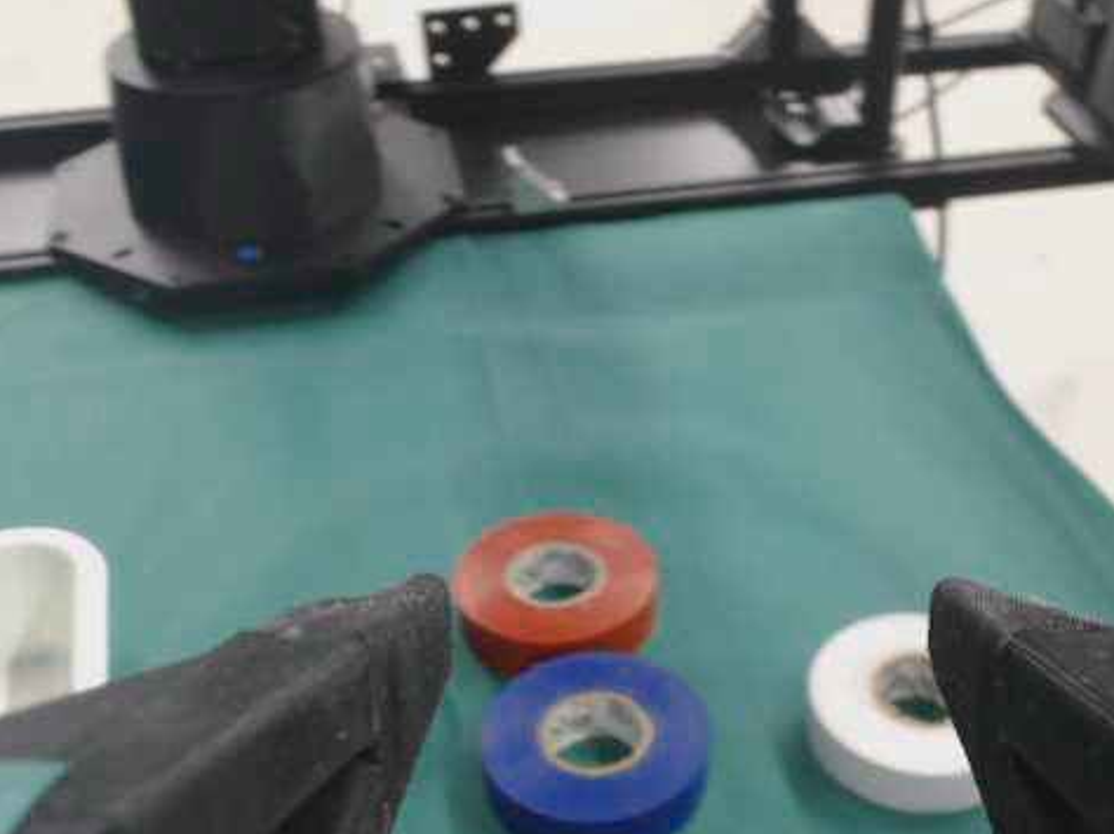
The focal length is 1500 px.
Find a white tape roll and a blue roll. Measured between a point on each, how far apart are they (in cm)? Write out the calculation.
White tape roll: at (882, 731), depth ≈ 49.0 cm
Blue roll: at (600, 736), depth ≈ 50.9 cm
Difference across the image ≈ 9.3 cm
Depth difference = 50.9 - 49.0 = 1.9 cm
Total distance = √(difference across the image² + depth difference²) = √(9.3² + 1.9²) = 9.5 cm
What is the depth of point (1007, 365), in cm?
223.1
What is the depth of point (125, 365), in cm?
68.7
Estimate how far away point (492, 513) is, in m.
0.61
